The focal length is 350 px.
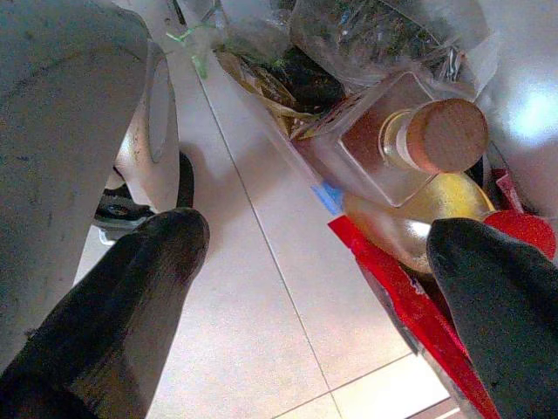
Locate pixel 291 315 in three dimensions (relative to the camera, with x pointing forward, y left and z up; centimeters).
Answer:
(62.8, -2.2, -19.6)

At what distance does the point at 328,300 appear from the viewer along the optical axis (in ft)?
2.065

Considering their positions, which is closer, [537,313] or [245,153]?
[537,313]

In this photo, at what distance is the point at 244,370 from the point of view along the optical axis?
0.635 meters

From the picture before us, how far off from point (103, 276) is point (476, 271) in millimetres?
78

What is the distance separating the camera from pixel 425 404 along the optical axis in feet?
2.225

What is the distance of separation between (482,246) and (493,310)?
0.014 m

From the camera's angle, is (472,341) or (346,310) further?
(346,310)

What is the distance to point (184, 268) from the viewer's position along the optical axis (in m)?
0.084

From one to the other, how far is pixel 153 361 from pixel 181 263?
0.022m

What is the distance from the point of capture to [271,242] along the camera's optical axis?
2.008ft

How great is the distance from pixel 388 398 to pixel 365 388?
0.166 feet

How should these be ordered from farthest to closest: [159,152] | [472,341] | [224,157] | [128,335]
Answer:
1. [224,157]
2. [159,152]
3. [472,341]
4. [128,335]

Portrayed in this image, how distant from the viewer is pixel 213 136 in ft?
1.884

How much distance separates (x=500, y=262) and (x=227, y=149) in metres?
0.536

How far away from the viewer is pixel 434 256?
9.9 cm

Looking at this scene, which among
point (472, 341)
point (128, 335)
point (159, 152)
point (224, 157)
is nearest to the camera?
point (128, 335)

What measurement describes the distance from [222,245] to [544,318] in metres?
0.563

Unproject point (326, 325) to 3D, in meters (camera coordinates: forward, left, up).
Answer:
(0.635, -0.085, -0.215)

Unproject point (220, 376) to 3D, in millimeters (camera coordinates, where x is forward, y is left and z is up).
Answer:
(634, 106, -308)

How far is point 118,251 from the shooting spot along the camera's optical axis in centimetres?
7.0

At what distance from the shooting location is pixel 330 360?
64.4 centimetres

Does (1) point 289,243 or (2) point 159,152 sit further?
(1) point 289,243
